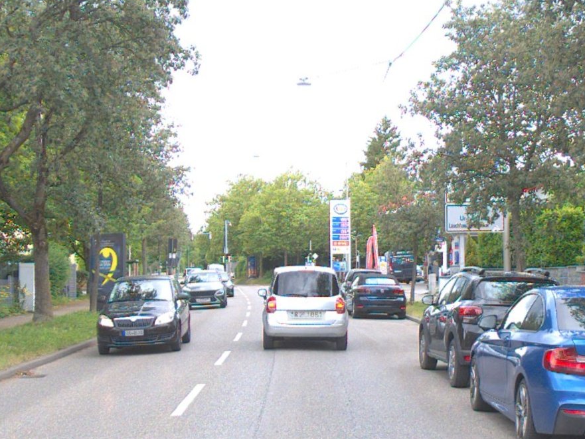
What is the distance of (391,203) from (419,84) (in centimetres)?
1878

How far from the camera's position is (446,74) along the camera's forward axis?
23756 mm

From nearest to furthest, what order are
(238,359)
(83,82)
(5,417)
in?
(5,417) < (238,359) < (83,82)

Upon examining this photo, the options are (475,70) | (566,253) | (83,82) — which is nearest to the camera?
(83,82)

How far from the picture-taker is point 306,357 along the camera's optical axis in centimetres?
1838

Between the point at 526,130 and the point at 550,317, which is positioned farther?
the point at 526,130

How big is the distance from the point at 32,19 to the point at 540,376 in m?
14.4

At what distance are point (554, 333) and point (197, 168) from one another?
3806cm

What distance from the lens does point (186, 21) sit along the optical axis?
865 inches

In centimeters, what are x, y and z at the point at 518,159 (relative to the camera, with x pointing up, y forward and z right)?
(119, 2223, 472)

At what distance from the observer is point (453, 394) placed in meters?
13.4

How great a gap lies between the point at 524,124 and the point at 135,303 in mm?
9510

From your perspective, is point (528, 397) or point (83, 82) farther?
point (83, 82)

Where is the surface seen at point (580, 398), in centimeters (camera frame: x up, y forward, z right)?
(-137, 850, 231)

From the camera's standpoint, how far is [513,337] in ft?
33.5

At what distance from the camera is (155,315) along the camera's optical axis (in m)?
21.5

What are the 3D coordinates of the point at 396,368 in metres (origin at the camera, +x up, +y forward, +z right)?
(-2.23, 16.71, 1.62)

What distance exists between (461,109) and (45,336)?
10.0m

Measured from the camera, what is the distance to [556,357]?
879cm

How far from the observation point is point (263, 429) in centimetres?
1027

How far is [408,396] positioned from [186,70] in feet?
38.0

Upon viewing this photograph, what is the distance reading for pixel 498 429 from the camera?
1047 cm

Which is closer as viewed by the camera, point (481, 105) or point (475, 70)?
point (481, 105)
